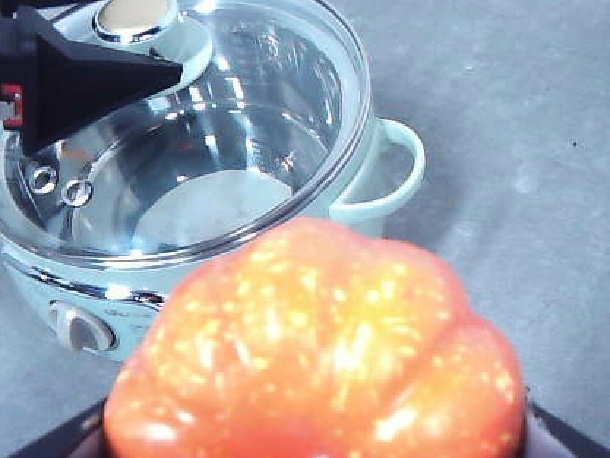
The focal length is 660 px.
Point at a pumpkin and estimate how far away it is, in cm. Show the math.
Position in the image: (321, 422)
Endpoints: (104, 425), (521, 425)
Apparent span = 521 - 104 = 417 px
Real span ≈ 6.5 cm
Distance = focal length * real span / apparent span = 660 * 6.5 / 417 = 10.3 cm
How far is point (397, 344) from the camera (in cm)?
10.2
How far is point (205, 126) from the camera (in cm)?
51.4
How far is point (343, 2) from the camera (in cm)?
65.9
